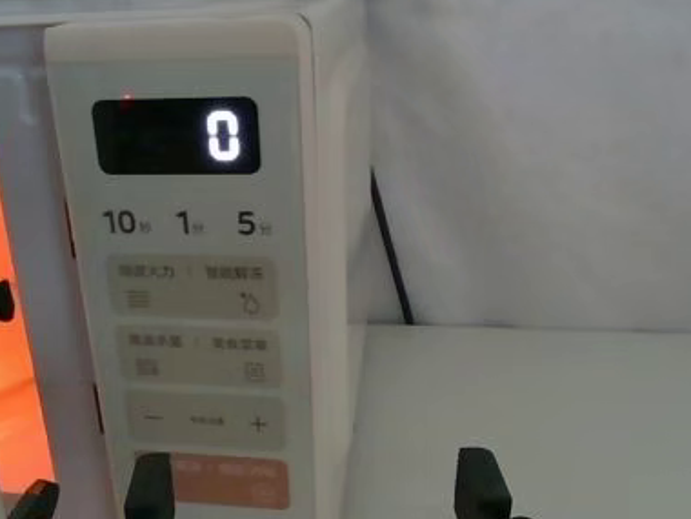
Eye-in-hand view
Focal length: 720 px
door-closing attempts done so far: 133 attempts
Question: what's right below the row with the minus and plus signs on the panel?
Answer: there's an orange-pink button right below that row.

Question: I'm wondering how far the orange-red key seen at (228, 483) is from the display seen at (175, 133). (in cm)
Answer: 13.1 centimetres

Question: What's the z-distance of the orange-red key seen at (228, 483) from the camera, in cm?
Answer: 26.4 centimetres

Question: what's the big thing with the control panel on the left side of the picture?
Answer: it looks like a white microwave with its door open.

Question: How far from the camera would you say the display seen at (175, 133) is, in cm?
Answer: 21.5 centimetres

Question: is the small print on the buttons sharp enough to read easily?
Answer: no, the small print is blurry and hard to make out.

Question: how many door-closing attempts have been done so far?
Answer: 133 attempts have been done so far.

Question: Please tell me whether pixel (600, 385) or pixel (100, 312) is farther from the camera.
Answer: pixel (600, 385)

